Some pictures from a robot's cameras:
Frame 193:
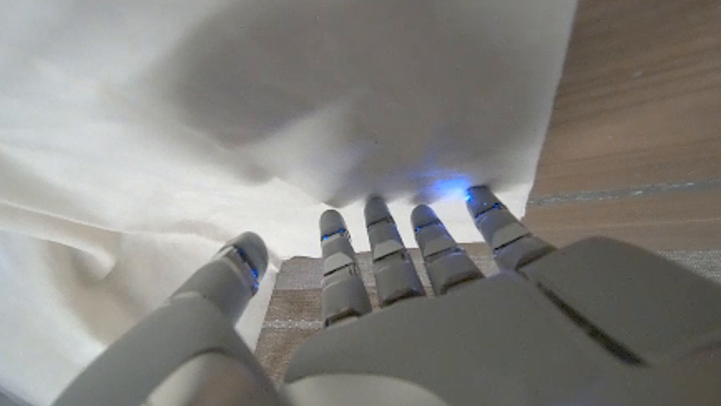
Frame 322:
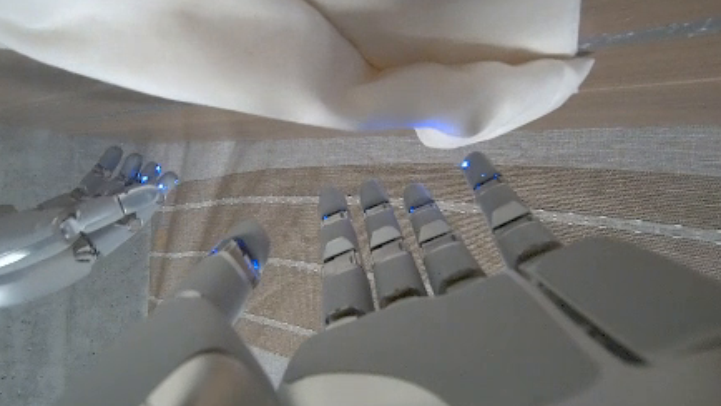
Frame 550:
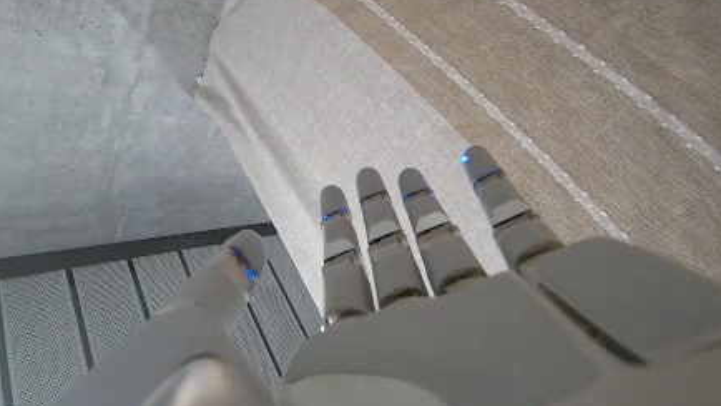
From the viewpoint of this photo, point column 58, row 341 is one thousand ninety-one millimetres away.
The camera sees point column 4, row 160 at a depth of nine hundred forty-nine millimetres.
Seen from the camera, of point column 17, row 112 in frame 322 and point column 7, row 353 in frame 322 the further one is point column 7, row 353 in frame 322.
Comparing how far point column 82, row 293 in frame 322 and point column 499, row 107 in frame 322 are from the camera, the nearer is point column 499, row 107 in frame 322.
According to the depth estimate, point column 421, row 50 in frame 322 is two hundred one millimetres from the camera.
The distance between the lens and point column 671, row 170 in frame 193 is one hundred seventy-three millimetres.
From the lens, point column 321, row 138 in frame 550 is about seven hundred sixty-five millimetres away.
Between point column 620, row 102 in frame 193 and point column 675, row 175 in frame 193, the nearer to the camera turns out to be point column 620, row 102 in frame 193.
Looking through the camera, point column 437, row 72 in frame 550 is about five hundred ninety-two millimetres away.
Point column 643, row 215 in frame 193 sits two hundred fifty-nine millimetres from the camera.
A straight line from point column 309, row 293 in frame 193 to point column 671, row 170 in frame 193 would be five hundred twenty-seven millimetres long.
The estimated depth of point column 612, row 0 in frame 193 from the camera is seventy-nine millimetres.
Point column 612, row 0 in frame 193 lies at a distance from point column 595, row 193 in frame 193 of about one hundred fifty-four millimetres.
